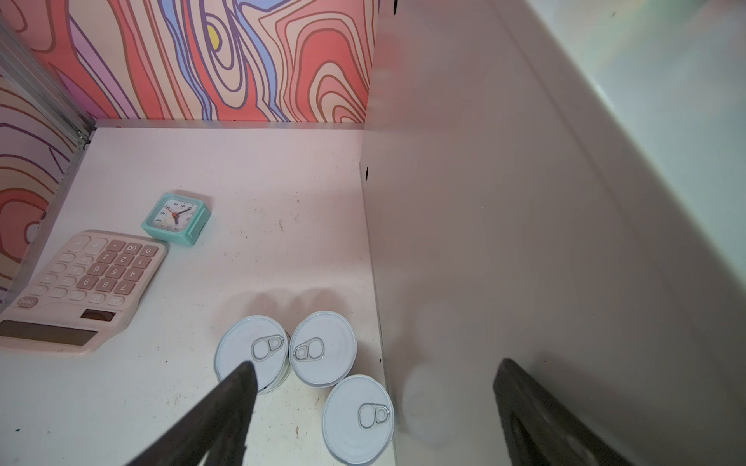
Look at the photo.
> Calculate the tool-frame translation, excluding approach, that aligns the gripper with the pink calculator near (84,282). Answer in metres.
The in-plane displacement from the gripper axis to the pink calculator near (84,282) amounts to 0.356 metres left and 0.112 metres down.
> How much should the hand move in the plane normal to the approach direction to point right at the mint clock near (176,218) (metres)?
To line the gripper up with the mint clock near (176,218) in its own frame, it should move 0.283 metres left and 0.068 metres down.
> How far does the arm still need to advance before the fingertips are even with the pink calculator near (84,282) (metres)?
0.203 metres more.
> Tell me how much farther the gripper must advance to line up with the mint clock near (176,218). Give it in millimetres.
284 millimetres forward.
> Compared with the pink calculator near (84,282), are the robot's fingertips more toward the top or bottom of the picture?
The robot's fingertips are nearer the bottom of the picture than the pink calculator near (84,282).
